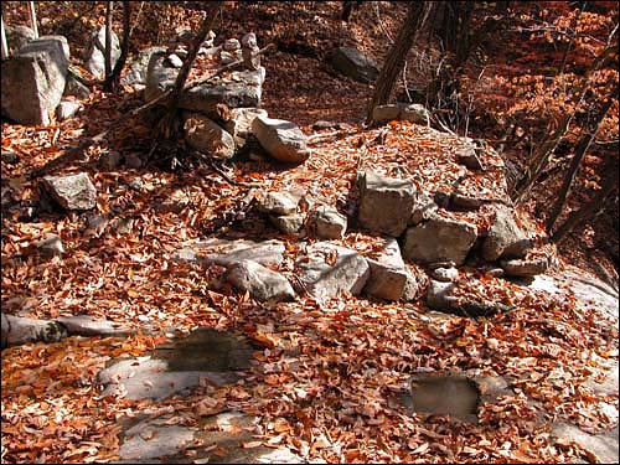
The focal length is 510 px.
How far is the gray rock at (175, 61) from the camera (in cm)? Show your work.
Edges: (168, 54), (181, 67)
Real size ≈ 25.3 cm
Size in pixels = √((181 − 168)² + (67 − 54)²) = 18 px
Depth = focal length × real size / size in pixels = 510 × 25.3 / 18 = 716.8 cm
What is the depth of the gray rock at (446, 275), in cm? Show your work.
Edges: (430, 274), (458, 274)
Real size ≈ 33.8 cm
Size in pixels = 458 − 430 = 28 px
Depth = focal length × real size / size in pixels = 510 × 33.8 / 28 = 615.6 cm
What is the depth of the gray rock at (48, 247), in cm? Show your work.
Edges: (36, 246), (63, 246)
Real size ≈ 26.2 cm
Size in pixels = 63 − 36 = 27 px
Depth = focal length × real size / size in pixels = 510 × 26.2 / 27 = 494.9 cm
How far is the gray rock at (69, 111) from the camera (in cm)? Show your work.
Edges: (56, 109), (79, 109)
Real size ≈ 29.8 cm
Size in pixels = 79 − 56 = 23 px
Depth = focal length × real size / size in pixels = 510 × 29.8 / 23 = 660.8 cm
